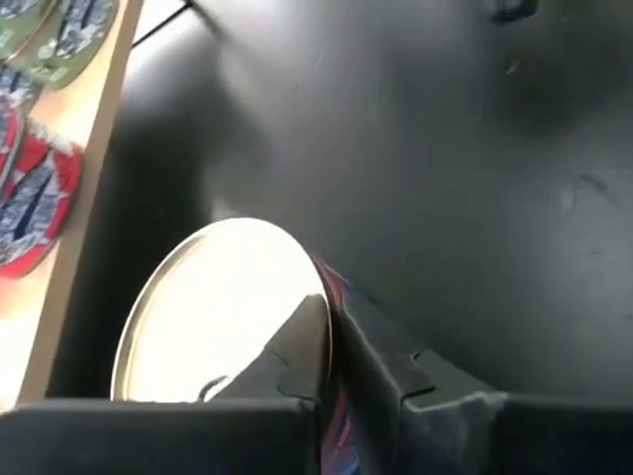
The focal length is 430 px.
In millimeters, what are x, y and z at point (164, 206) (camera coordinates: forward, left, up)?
(198, 72, 15)

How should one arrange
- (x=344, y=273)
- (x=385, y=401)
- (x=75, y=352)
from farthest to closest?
1. (x=75, y=352)
2. (x=344, y=273)
3. (x=385, y=401)

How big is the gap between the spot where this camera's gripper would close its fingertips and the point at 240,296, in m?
0.035

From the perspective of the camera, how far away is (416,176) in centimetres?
13.2

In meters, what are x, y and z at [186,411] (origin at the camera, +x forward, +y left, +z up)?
(0.033, 0.010, -0.014)

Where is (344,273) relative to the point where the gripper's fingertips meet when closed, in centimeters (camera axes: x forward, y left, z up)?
(2.5, -0.4, 0.9)

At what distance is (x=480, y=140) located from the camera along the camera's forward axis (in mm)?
124

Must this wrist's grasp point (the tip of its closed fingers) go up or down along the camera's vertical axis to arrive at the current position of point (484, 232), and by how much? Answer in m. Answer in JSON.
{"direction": "up", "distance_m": 0.021}

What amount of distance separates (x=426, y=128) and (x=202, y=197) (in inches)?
3.90

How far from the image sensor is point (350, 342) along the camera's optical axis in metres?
0.085

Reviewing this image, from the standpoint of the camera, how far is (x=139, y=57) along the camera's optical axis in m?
0.261

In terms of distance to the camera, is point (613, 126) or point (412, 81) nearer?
point (613, 126)

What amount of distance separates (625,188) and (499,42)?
0.057m

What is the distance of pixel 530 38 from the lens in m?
0.125

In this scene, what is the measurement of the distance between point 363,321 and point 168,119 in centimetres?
17.8

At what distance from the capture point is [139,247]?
0.200 meters

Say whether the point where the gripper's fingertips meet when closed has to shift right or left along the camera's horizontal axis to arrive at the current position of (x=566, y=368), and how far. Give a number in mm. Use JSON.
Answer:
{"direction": "right", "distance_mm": 51}

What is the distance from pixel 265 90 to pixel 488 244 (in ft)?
0.381

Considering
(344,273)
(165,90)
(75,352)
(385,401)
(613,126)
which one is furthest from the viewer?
(165,90)

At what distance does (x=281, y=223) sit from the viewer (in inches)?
6.12

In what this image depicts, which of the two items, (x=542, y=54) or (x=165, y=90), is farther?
(x=165, y=90)

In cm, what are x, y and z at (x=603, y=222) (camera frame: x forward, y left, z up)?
(10.2, -6.6, 0.3)

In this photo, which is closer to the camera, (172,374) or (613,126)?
(613,126)

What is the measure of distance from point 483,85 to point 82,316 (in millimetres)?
204

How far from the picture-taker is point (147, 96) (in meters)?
0.240

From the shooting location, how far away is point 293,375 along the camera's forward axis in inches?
2.54

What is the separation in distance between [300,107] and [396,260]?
0.077 m
